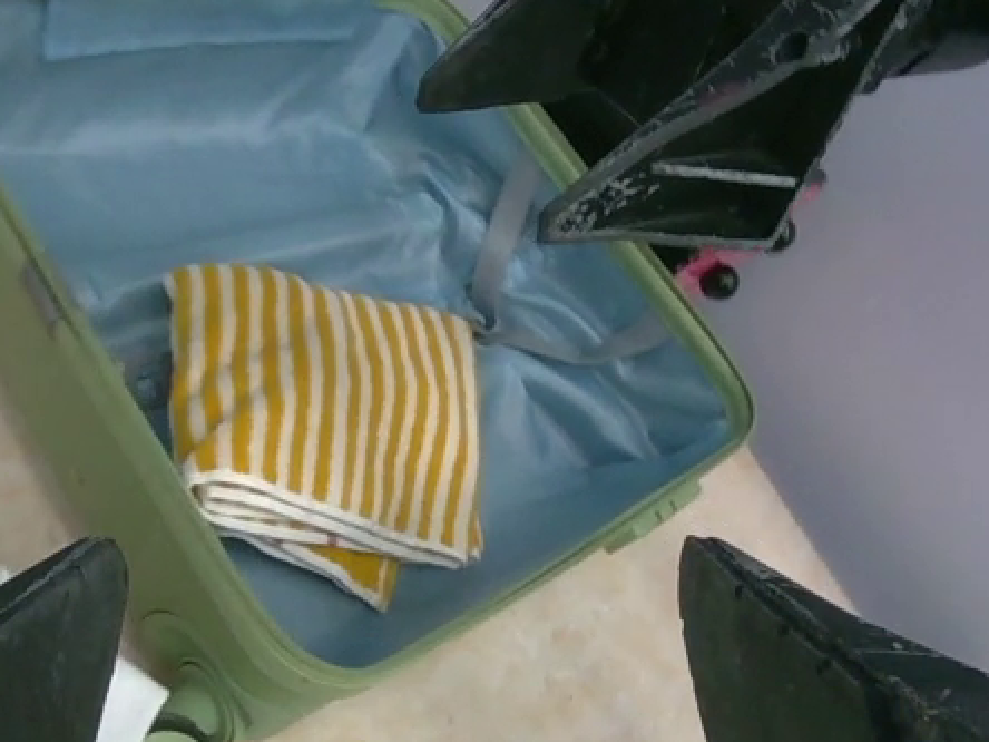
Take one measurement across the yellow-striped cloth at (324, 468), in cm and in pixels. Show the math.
Physical size ≈ 16.7 cm
Edges: (322, 288), (326, 576)
Size in the image = √((326 − 322)² + (576 − 288)²) = 288 px
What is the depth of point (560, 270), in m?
0.698
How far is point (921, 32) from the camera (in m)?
0.296
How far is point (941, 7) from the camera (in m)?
0.306
